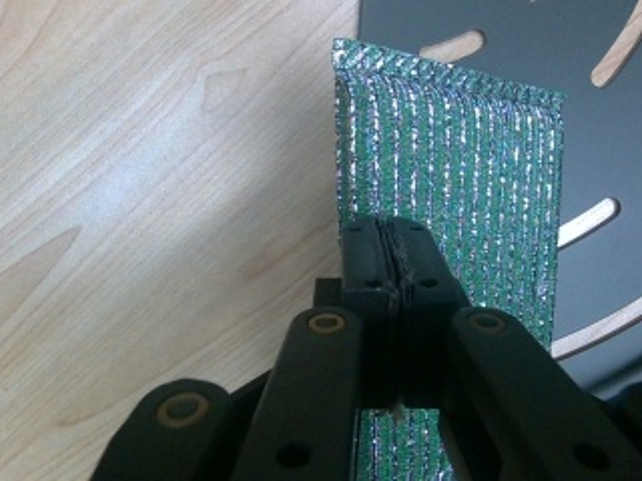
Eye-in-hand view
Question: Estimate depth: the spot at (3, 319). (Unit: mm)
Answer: It's about 168 mm away.

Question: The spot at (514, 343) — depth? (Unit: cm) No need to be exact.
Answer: It's about 7 cm away.

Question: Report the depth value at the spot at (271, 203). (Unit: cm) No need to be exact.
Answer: It's about 16 cm away.

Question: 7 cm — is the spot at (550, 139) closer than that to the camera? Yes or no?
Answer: no

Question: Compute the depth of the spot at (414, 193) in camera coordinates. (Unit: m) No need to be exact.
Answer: 0.13 m from the camera.

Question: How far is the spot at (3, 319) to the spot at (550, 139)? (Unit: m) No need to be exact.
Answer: It's about 0.21 m.

